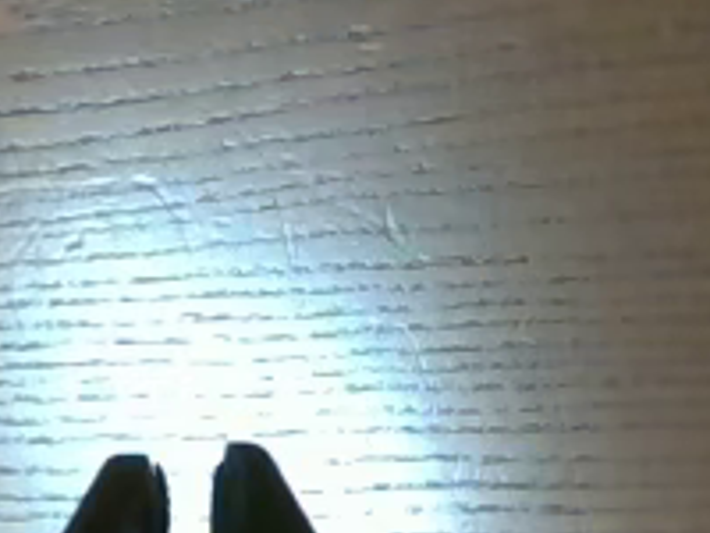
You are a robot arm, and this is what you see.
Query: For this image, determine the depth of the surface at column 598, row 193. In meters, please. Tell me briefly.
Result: The surface at column 598, row 193 sits about 0.186 m away.
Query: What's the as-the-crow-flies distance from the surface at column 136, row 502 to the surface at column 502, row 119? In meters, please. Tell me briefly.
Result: Roughly 0.114 m in a straight line.
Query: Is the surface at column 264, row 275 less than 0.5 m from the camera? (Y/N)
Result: Y.
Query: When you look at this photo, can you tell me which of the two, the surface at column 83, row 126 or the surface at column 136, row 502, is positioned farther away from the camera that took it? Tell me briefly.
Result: It would be the surface at column 83, row 126.
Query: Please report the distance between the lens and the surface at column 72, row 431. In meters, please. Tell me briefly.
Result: About 0.206 m from the camera.
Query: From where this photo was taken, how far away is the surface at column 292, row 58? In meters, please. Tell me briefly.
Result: Its depth is about 0.179 m.
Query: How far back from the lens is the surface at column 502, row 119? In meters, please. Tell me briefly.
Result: Around 0.182 m.
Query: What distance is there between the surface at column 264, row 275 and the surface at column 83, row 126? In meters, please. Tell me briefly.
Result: My estimate is 0.039 m.
